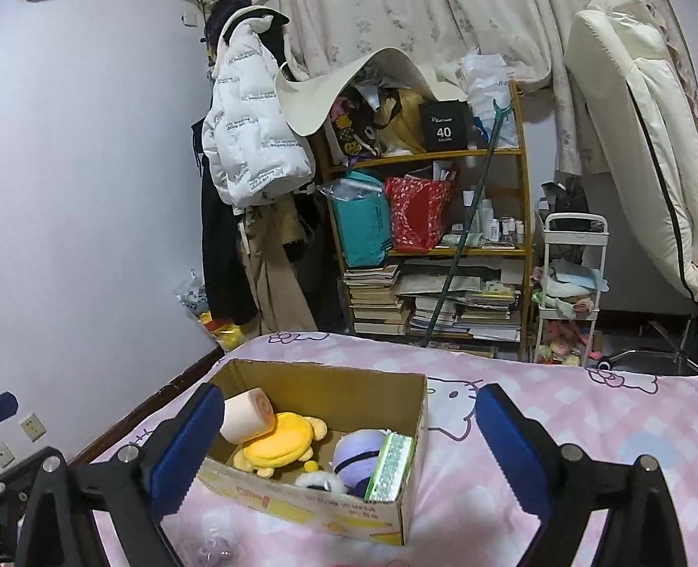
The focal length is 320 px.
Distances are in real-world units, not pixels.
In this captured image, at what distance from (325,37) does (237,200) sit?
2.842 ft

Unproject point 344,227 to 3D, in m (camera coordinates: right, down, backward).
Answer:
(-0.015, -0.193, -1.079)

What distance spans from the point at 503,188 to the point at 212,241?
1103 millimetres

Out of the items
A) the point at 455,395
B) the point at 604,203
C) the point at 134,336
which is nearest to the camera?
the point at 455,395

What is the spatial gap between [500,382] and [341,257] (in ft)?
2.746

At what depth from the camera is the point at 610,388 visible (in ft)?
1.084

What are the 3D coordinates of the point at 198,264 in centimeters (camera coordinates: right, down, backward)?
(-65.4, -8.8, -126.6)

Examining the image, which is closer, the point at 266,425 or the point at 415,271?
the point at 266,425

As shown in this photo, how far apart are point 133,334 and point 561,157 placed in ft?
5.672

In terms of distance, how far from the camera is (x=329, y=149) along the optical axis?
3.477 ft

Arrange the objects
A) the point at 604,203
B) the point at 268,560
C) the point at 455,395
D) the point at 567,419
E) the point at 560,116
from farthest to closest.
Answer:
the point at 604,203, the point at 560,116, the point at 455,395, the point at 567,419, the point at 268,560

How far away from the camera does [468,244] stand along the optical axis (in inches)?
39.44

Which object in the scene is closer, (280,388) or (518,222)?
(280,388)

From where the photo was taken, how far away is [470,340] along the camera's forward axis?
1125mm

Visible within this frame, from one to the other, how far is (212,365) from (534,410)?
1.352 meters

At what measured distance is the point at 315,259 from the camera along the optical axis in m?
1.285

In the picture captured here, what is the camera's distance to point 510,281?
1020 mm

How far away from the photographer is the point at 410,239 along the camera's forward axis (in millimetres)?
1059

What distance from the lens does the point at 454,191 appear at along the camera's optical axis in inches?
41.26

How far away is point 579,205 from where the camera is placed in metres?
0.650

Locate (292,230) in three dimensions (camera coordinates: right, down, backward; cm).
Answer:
(-21.7, -20.5, -119.2)

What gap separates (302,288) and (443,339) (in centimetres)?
58.6

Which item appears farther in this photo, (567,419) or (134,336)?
(134,336)
